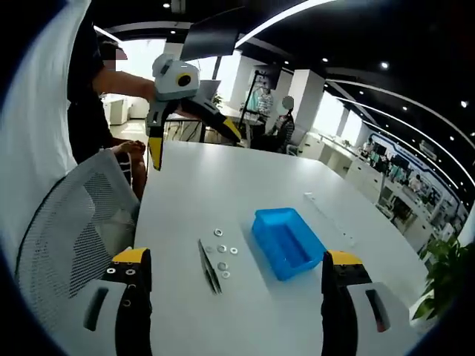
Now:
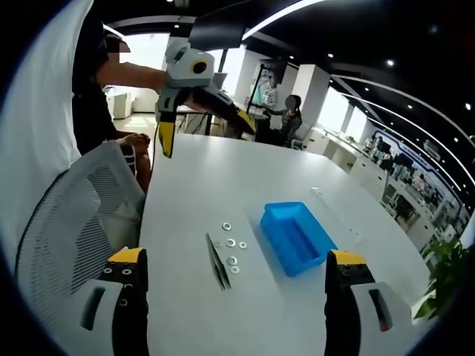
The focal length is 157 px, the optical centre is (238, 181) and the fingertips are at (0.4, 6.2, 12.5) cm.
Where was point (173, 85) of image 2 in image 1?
[160, 99]
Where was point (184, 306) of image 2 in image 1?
[176, 310]
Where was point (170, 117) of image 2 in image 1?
[158, 132]
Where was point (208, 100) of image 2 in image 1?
[196, 110]
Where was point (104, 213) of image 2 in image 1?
[100, 220]
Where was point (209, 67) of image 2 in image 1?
[194, 79]
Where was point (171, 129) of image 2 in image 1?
[159, 144]
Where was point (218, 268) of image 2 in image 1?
[209, 273]
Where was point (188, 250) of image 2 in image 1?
[180, 255]
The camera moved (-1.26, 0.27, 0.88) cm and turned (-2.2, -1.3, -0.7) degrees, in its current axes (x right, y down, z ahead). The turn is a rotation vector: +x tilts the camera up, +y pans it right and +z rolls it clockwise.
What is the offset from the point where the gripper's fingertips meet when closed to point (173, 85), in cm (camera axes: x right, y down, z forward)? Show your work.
Match in image 1: (160, 99)
Lens distortion: too large to triangulate
Depth ≈ 20.1 cm
Right of the camera ≈ -10.3 cm
Down from the camera ≈ -15.3 cm
Offset = (right, down, depth) - fingertips = (-10.3, -15.3, 20.1) - (0.4, 6.2, 12.5) = (-10.7, -21.5, 7.6) cm
Between the fingers? no
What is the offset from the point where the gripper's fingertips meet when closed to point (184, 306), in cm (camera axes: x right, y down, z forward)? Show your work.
Match in image 1: (176, 310)
Lens distortion: too large to triangulate
Depth ≈ 16.8 cm
Right of the camera ≈ -8.0 cm
Down from the camera ≈ 18.6 cm
Offset = (right, down, depth) - fingertips = (-8.0, 18.6, 16.8) - (0.4, 6.2, 12.5) = (-8.4, 12.4, 4.3) cm
Between the fingers? no
